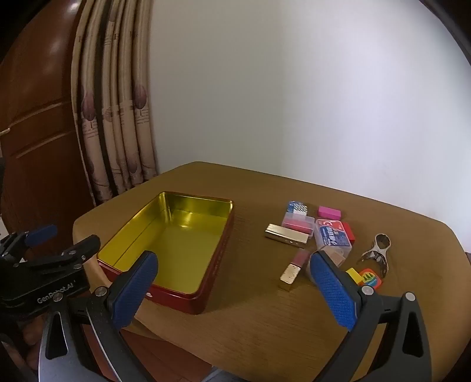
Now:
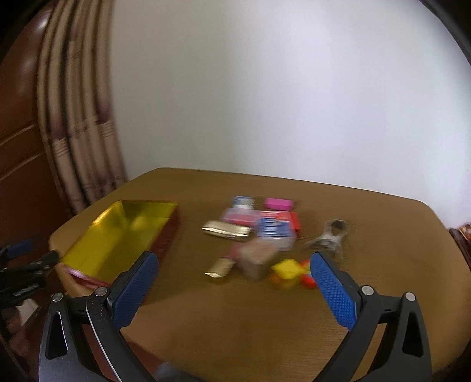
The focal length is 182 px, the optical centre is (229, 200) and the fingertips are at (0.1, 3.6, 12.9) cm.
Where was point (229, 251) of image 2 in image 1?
[293, 257]
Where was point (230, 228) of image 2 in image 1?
[290, 233]
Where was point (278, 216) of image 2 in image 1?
[334, 225]
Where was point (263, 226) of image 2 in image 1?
[325, 235]
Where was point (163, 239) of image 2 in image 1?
[224, 239]
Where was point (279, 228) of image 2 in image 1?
[338, 237]
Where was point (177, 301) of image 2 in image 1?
[245, 307]
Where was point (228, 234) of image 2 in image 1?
[290, 240]
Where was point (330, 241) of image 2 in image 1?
[378, 253]
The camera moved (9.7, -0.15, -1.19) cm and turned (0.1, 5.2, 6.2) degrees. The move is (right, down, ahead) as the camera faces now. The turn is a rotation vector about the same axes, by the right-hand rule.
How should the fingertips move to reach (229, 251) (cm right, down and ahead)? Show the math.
In image 1: (293, 257)
Lens distortion: too large to triangulate
Estimated depth ≈ 33.0 cm
Right of the camera ≈ 0.0 cm
Down from the camera ≈ 9.5 cm
From the fingertips = (right, down, depth) − fingertips = (0.0, 9.5, 33.0) − (0.1, 3.6, 12.9) = (-0.1, 5.9, 20.1) cm
Would the fingertips close on that exact spot? no
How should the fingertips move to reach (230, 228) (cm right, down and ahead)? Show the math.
In image 1: (290, 233)
Lens distortion: too large to triangulate
Estimated depth ≈ 35.9 cm
Right of the camera = (x − centre x) × depth ÷ focal length = (230 − 229) × 35.9 ÷ 182 = 0.2 cm
Down from the camera = (y − centre y) × depth ÷ focal length = (228 − 200) × 35.9 ÷ 182 = 5.5 cm
From the fingertips = (right, down, depth) − fingertips = (0.2, 5.5, 35.9) − (0.1, 3.6, 12.9) = (0.1, 1.9, 23.0) cm
Would the fingertips close on that exact spot? no
